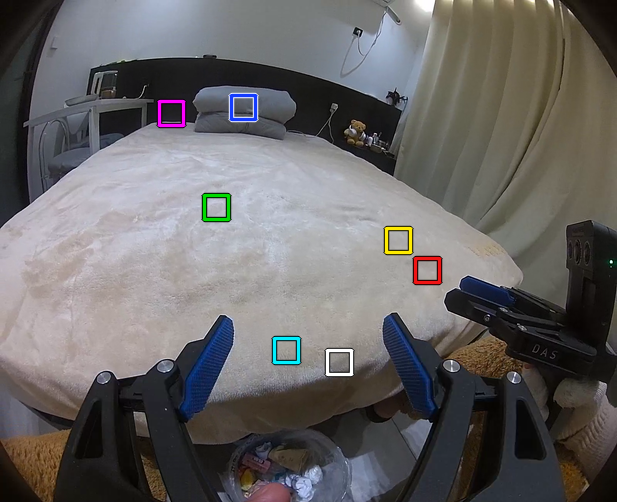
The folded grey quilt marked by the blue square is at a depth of 50 inches.
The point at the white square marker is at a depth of 9 inches.
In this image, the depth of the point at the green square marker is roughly 15 inches.
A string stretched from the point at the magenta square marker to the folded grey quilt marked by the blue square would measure 29 inches.
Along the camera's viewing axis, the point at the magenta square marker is 56 inches out.
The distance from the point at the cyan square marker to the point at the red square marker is 12 inches.
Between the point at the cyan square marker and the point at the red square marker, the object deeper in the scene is the point at the red square marker.
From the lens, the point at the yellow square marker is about 18 inches away.
